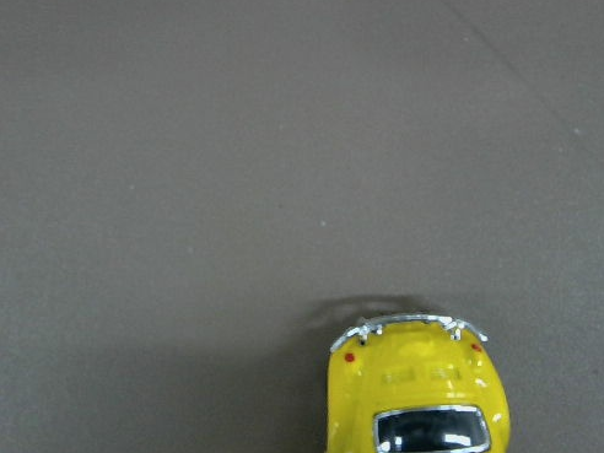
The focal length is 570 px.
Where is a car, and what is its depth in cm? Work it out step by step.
Pixel: (418, 410)
Edges: (328, 408), (507, 408)
Apparent size = 507 − 328 = 179 px
True size ≈ 4.4 cm
Depth = focal length × true size / apparent size = 570 × 4.4 / 179 = 14.0 cm
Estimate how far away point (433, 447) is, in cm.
12.8
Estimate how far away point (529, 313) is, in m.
0.162
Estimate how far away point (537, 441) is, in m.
0.162
